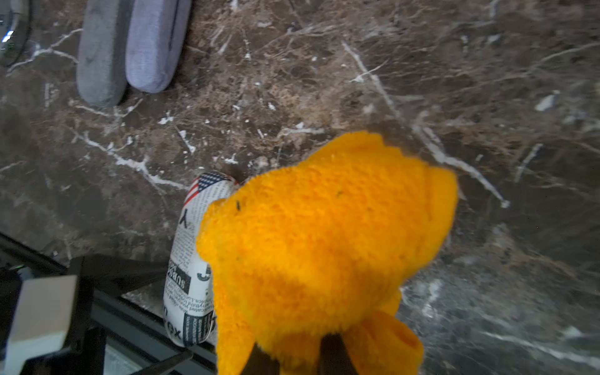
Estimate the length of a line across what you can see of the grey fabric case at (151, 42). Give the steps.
Real size ≈ 5.8 cm
Endpoints: (127, 38), (181, 48)
Size in the image = sqrt((181 - 127)^2 + (48 - 38)^2) = 55 px
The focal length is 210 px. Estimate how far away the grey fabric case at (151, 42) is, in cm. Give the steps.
Depth = focal length * real size / size in the image = 210 * 5.8 / 55 = 22.1 cm
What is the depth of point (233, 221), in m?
0.072
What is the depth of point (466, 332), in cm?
15.3
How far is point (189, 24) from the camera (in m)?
0.247
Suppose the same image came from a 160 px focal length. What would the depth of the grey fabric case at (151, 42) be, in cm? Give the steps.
Depth = focal length * real size / size in the image = 160 * 5.8 / 55 = 16.9 cm
